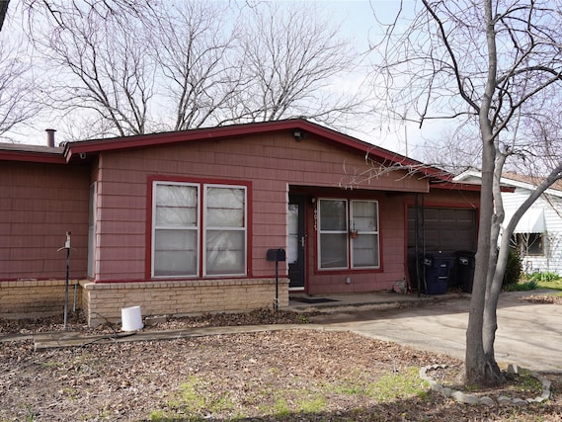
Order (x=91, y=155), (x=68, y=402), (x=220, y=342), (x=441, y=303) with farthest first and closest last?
1. (x=441, y=303)
2. (x=91, y=155)
3. (x=220, y=342)
4. (x=68, y=402)

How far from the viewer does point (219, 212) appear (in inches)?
336

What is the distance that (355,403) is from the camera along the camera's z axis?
430 cm

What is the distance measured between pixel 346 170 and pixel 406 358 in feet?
14.9

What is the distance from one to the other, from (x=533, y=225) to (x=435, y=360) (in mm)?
14445

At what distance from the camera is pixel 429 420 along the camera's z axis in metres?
3.98

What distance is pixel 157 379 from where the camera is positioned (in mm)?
4995

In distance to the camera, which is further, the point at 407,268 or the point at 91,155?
the point at 407,268

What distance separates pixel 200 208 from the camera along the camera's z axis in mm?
8311

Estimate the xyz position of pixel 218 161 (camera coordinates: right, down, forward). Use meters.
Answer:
(-1.06, -0.84, 8.46)

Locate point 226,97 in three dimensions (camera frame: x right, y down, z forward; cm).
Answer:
(-250, -522, 2287)

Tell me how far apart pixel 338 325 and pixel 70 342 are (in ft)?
12.9

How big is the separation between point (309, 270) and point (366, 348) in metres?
4.17

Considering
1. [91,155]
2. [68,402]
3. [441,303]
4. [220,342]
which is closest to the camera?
[68,402]

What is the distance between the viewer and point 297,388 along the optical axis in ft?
15.4

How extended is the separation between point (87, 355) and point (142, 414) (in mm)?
2328

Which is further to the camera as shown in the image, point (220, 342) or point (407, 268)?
point (407, 268)

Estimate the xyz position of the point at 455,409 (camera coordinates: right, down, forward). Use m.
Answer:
(1.48, 1.68, 4.22)

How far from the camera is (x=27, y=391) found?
4601 millimetres

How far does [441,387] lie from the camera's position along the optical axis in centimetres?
461

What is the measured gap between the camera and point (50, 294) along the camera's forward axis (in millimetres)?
8364

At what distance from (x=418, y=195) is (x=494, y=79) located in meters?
6.64
